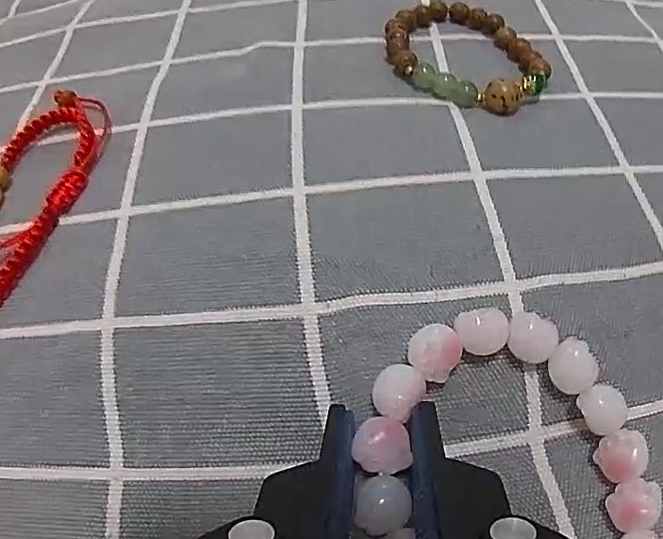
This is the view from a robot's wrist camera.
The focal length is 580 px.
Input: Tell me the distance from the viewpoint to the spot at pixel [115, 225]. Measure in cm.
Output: 15.3 centimetres
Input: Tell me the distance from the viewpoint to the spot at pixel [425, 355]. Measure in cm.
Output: 12.4 centimetres
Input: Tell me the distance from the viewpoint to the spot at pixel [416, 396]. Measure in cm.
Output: 12.0 centimetres
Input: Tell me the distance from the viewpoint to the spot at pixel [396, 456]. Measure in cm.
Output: 10.9 centimetres
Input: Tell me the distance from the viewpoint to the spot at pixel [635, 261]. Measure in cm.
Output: 14.2 centimetres
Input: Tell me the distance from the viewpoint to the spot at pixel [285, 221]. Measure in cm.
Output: 15.1 centimetres
